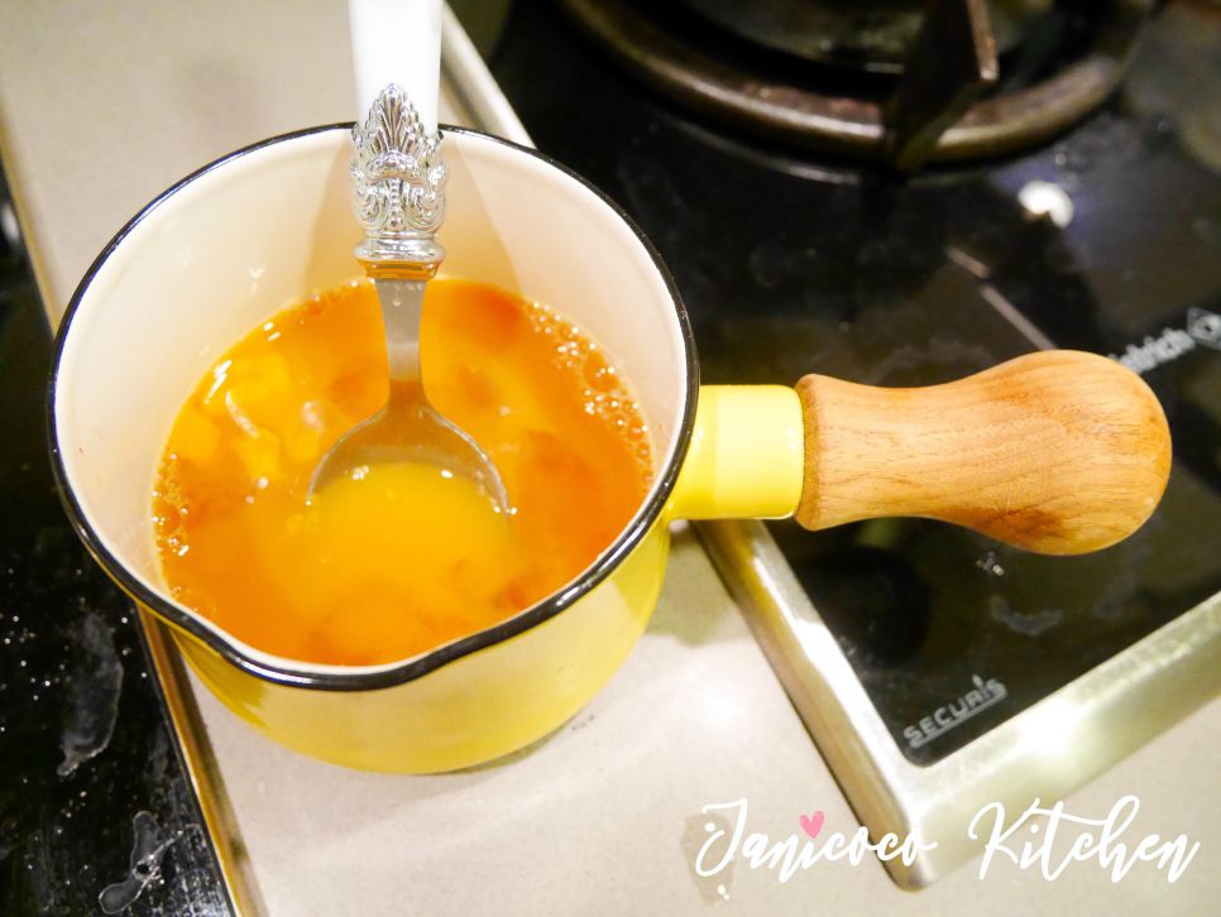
Q: Please determine how far apart the wooden pot handle at (991,451) and point (65,51) are.
Options: 0.451 m | 0.204 m | 0.304 m
A: 0.304 m
Q: How far away from the viewer does the black pot rim sit?
Options: 0.126 m | 0.032 m | 0.063 m | 0.251 m
A: 0.251 m
Q: Can you see whether the wooden pot handle at (991,451) or point (264,54) is farther from the camera?
Options: the wooden pot handle at (991,451) | point (264,54)
A: point (264,54)
Q: Which one is closer to the lens, point (1043,476) or point (944,685), in this image?
Options: point (1043,476) | point (944,685)
A: point (1043,476)
Q: Camera distance of point (65,51)?
Options: 1.689 m | 3.376 m | 0.422 m | 0.844 m
A: 0.422 m
Q: Determine the distance from point (264,54) to the black pot rim at (435,654).
Options: 0.249 m | 0.364 m
A: 0.249 m
